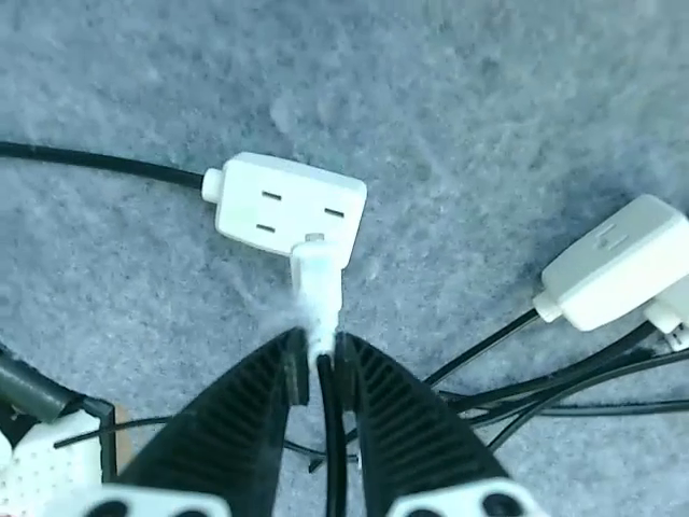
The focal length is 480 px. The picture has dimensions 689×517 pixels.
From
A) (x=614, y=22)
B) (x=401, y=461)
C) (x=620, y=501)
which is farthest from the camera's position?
(x=620, y=501)

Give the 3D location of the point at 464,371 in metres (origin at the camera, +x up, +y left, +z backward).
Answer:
(-0.049, -0.047, -0.212)

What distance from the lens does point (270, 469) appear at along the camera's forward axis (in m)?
0.09

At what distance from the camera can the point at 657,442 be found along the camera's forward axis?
220mm

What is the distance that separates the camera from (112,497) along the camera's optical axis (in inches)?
2.95

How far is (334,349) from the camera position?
130 millimetres

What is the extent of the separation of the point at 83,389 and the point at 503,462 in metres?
0.20

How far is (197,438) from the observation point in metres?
0.09

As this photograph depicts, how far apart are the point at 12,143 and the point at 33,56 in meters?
0.03

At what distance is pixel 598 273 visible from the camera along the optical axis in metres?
0.17

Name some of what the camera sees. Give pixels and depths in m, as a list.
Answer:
- white outlet block (286, 206): 0.174 m
- white plug (318, 285): 0.136 m
- grey carpet (484, 97): 0.176 m

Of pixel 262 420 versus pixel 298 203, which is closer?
pixel 262 420

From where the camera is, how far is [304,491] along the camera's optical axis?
23.8cm

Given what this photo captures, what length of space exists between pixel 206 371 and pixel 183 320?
1.02 inches

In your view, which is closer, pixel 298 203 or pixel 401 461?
pixel 401 461

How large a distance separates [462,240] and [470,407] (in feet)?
0.25

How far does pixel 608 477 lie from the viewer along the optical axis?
8.98 inches

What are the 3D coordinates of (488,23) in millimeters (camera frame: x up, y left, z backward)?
(81, -45, -168)
